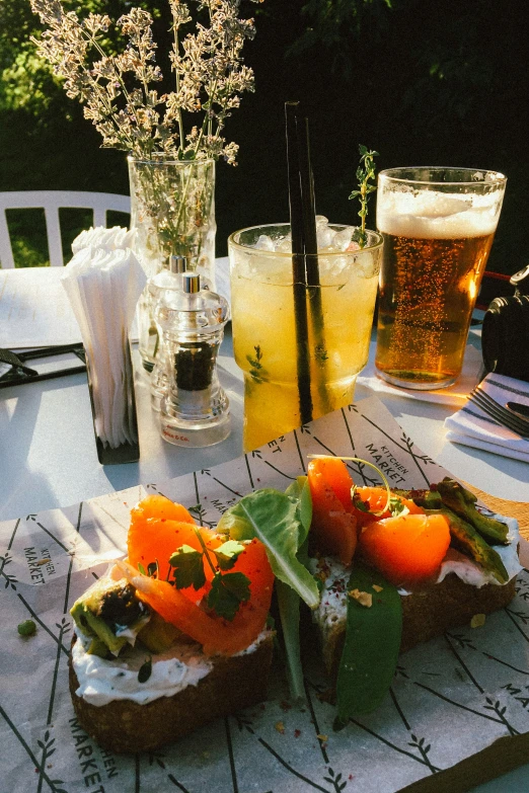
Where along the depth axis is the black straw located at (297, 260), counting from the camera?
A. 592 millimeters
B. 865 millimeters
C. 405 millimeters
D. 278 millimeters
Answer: A
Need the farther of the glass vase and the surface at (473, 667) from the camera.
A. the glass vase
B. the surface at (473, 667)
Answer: A
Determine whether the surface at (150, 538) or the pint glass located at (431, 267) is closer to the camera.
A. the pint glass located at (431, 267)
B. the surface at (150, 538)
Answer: B
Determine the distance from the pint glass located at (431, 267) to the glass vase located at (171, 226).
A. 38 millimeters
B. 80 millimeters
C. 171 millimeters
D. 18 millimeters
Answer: C
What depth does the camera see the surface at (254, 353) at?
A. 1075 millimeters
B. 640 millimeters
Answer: B
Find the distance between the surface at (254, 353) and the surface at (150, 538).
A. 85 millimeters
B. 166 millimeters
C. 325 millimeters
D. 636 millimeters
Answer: B
